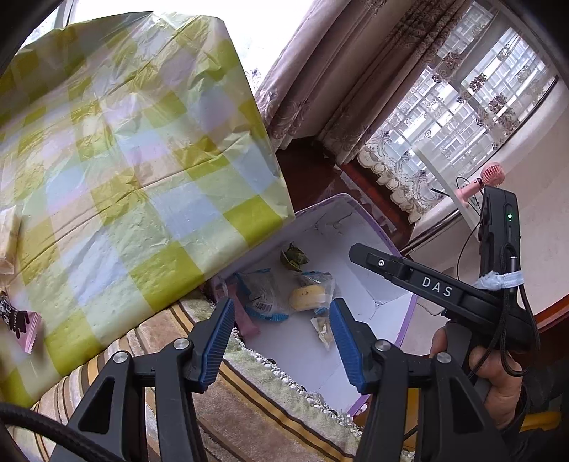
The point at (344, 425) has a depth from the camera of 128 mm.
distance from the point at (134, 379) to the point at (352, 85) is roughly 1649 mm
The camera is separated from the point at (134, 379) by 56 mm.
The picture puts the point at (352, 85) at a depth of 1130 mm.
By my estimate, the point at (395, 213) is 1601 mm from the camera.
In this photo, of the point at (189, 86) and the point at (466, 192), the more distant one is the point at (466, 192).
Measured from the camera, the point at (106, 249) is 153 mm away.
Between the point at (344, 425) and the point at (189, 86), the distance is 433 mm.
